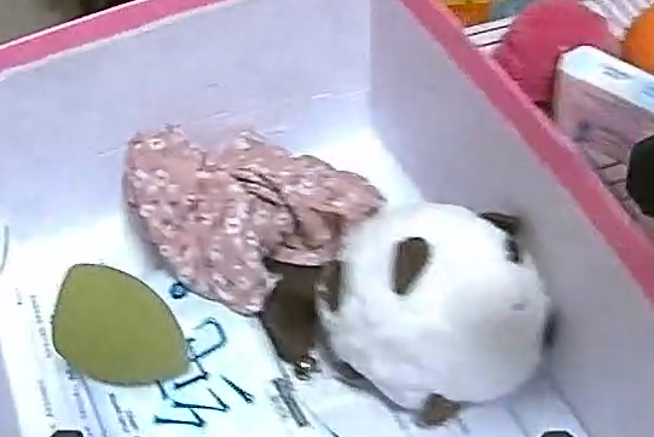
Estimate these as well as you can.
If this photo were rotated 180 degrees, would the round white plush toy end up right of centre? No.
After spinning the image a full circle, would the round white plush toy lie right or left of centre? Right.
